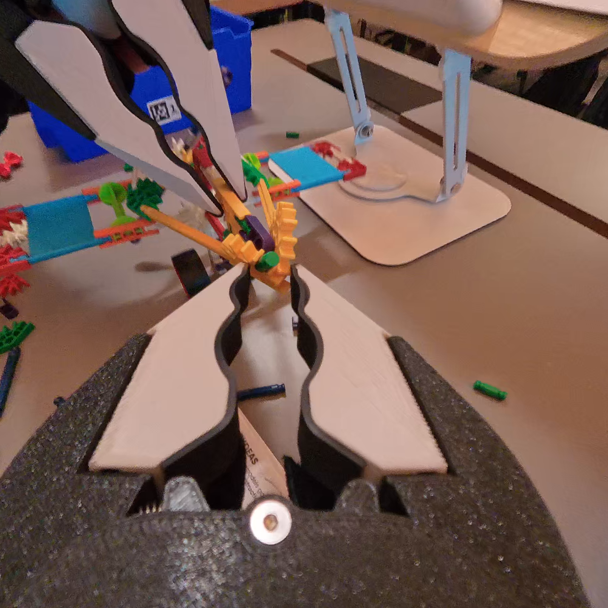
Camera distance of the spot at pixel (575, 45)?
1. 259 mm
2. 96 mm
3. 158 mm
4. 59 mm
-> 3
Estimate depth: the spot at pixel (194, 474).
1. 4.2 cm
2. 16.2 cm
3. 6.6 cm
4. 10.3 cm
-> 3
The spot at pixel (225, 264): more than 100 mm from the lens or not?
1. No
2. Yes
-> 2
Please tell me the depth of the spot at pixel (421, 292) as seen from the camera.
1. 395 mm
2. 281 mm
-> 2
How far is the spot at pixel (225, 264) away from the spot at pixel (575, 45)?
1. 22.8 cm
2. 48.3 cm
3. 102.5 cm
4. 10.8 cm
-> 1
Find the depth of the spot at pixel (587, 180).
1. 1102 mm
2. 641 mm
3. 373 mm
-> 3
